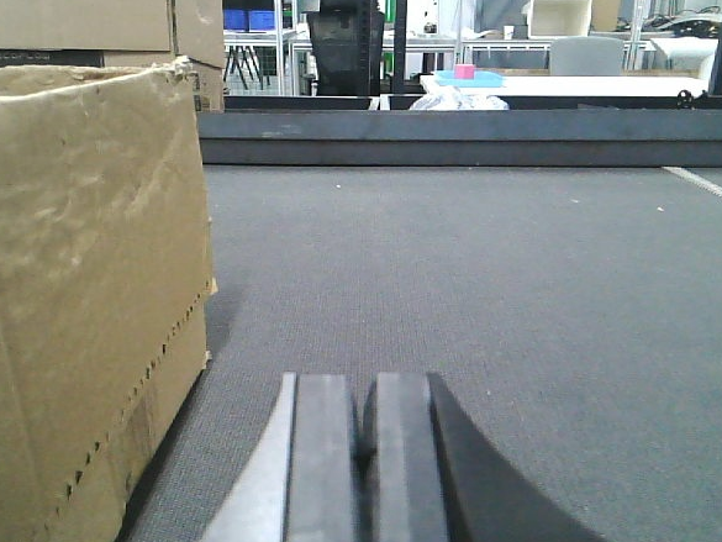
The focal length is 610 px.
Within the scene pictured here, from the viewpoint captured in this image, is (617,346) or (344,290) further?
(344,290)

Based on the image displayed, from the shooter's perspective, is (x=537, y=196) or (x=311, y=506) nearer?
(x=311, y=506)

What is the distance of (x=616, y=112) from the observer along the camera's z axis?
983 mm

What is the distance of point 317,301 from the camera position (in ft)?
1.72

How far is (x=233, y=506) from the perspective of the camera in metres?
0.08

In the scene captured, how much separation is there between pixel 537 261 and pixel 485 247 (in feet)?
0.19

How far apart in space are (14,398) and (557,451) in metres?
0.28

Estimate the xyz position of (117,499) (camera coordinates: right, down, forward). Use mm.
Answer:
(-104, 97, 265)

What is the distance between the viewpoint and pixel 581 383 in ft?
1.28

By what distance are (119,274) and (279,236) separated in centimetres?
43.0

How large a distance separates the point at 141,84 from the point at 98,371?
0.390 ft

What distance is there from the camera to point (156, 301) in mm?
315

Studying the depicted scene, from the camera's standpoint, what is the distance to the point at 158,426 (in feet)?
1.02

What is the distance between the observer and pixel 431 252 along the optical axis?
628 mm

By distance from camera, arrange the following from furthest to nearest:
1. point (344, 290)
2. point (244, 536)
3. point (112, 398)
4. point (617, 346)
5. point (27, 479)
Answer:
point (344, 290), point (617, 346), point (112, 398), point (27, 479), point (244, 536)

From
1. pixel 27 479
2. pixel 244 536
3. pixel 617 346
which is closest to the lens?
pixel 244 536

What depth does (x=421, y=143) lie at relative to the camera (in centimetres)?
98.2

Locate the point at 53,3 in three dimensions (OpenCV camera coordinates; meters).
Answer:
(-0.434, -0.379, 0.858)

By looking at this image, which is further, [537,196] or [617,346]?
[537,196]

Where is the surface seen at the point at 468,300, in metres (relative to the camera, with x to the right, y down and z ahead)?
(0.091, 0.025, 0.520)

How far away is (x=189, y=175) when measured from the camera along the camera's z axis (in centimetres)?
37.9

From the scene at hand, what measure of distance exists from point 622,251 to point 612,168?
0.34m

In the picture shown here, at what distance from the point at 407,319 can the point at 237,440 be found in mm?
182
